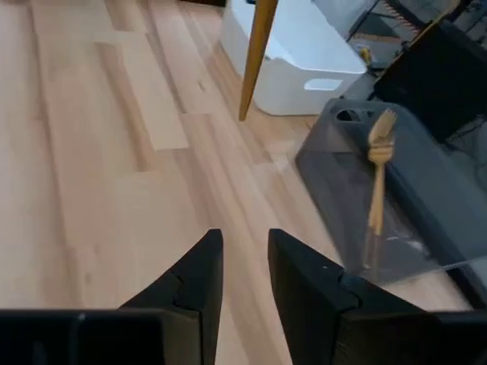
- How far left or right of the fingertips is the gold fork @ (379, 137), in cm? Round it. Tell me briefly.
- 18 cm right or so.
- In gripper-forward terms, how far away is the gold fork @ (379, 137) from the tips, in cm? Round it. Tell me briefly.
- Roughly 30 cm ahead of the tips.
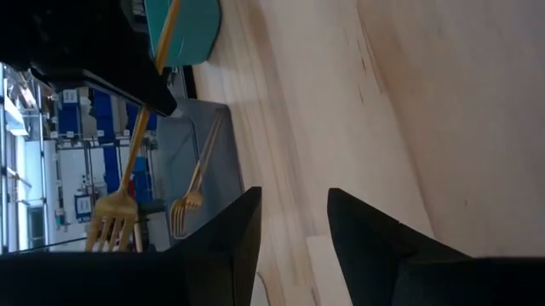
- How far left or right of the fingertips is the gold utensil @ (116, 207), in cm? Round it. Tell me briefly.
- 12 cm left or so.
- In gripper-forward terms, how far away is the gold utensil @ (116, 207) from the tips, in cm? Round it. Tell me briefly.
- Roughly 7 cm ahead of the tips.
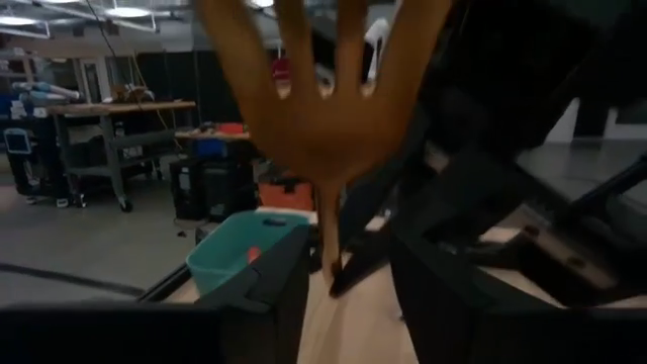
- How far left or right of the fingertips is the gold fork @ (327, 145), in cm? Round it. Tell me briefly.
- 1 cm left or so.
